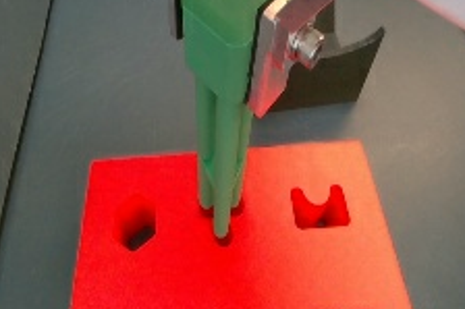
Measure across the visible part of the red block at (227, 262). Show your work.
Actual span ≈ 22.9 cm
Edges: (77, 262), (395, 262)
Span in the image = 395 − 77 = 318 px
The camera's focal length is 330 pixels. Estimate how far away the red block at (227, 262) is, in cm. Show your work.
Depth = focal length × actual span / span in the image = 330 × 22.9 / 318 = 23.8 cm
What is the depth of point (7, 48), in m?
0.360
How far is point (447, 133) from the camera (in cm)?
33.8
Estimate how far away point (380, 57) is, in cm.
39.1
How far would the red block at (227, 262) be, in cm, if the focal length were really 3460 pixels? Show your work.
Depth = focal length × actual span / span in the image = 3460 × 22.9 / 318 = 249.2 cm
